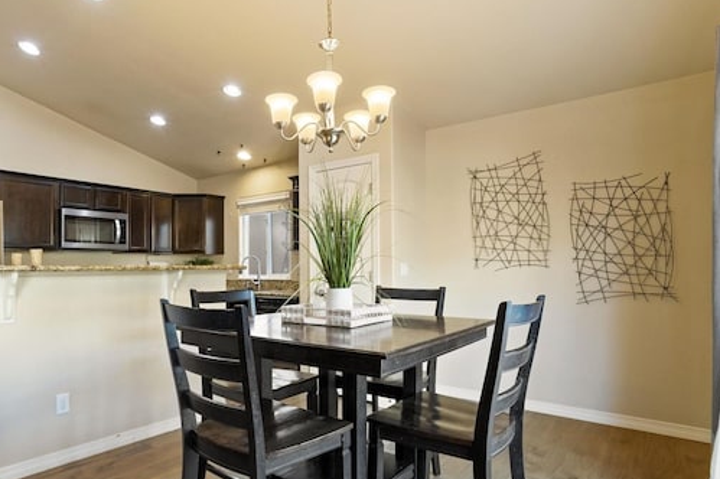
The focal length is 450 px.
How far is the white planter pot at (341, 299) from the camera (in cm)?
190.2
